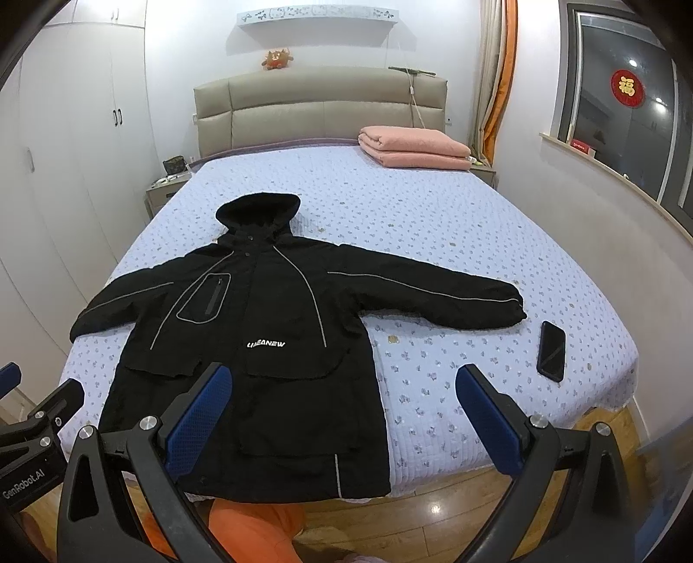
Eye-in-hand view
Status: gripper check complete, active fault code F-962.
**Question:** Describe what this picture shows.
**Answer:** A bedroom seen from a gripper's camera, with a dark hooded coat laid flat on a floral bedspread, folded pink bedding near the headboard, white wardrobes on the left and a window on the right.

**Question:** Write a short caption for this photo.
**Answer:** A black hooded jacket lies spread out on a neatly made bed.

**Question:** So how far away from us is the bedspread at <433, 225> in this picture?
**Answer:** about 88.9 centimeters

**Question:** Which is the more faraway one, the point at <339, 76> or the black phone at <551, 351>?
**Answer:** the point at <339, 76>

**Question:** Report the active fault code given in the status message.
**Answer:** The active fault code is F-962.

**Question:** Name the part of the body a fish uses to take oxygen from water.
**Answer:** A fish uses its gills to take oxygen from water.

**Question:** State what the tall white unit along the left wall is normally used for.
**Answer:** Storing clothes and belongings

